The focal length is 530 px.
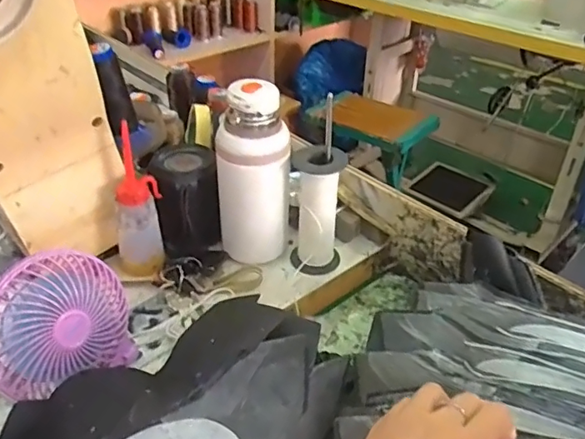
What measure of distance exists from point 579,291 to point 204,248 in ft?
1.325

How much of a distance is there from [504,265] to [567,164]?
129.5 cm

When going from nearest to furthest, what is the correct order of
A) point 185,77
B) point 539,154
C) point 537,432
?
point 537,432 < point 185,77 < point 539,154

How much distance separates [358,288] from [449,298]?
0.155 meters

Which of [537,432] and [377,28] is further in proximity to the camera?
[377,28]

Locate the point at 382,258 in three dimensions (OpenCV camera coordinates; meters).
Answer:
(0.114, 0.050, 0.676)

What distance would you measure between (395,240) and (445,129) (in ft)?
5.287

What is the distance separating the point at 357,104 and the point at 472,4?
0.499m

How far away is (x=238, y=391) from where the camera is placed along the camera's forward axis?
1.417ft

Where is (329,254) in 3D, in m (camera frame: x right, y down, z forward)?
(0.044, 0.042, 0.632)

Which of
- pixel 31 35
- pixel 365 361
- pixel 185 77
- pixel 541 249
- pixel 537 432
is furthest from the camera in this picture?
pixel 541 249

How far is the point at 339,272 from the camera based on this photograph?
63.2cm

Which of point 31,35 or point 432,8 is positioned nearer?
point 31,35

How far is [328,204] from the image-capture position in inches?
23.21

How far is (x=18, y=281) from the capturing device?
0.429 meters

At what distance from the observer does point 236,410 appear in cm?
42.7

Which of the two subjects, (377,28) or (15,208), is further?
(377,28)

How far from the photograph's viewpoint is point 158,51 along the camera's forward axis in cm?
175.6

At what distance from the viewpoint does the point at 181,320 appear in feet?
1.802

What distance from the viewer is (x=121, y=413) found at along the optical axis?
0.404 m

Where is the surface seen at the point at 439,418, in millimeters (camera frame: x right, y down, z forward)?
(93, 126, 335)

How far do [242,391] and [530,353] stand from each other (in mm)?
228

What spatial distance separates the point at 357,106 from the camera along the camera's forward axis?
1.625 meters
